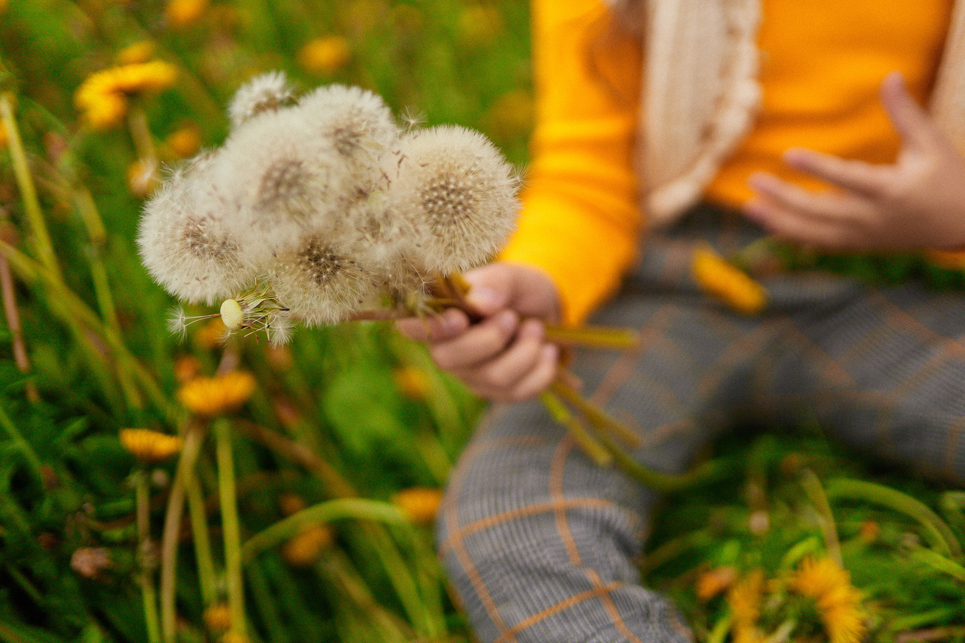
Q: How wide is the dandelion seed head at (281,184), so I know how far to open the claw (millimetres)? Digits only.
A: 43
Q: What's the distance to the dandelion seed head at (281,184) from the camera position (millimetres)? Digits only.
A: 208
